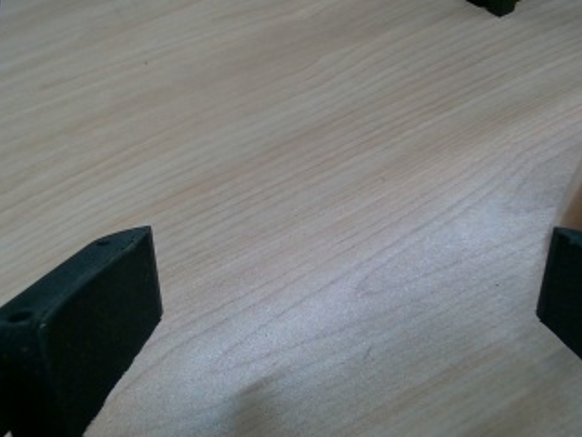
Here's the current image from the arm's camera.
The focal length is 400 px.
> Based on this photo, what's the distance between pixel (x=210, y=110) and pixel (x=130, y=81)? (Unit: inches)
3.0 inches
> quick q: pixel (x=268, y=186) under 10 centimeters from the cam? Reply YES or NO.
NO
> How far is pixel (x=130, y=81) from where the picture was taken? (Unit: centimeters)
25.6 centimeters
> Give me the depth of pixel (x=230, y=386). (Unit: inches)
4.9 inches
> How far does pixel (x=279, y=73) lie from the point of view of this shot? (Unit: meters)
0.227 meters
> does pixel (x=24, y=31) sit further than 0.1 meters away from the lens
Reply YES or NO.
YES
